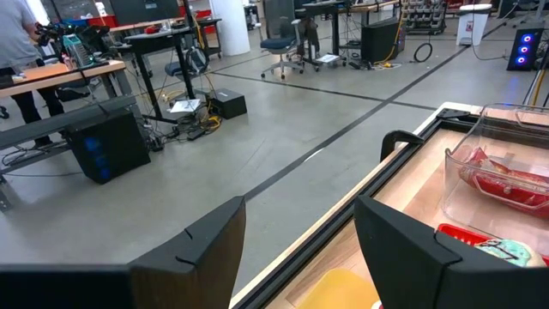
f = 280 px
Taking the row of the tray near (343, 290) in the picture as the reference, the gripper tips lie above it.
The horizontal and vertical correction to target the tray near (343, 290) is 0.06 metres right and 0.16 metres down.
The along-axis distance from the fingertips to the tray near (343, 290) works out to 0.12 metres.
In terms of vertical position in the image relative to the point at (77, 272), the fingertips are further up.
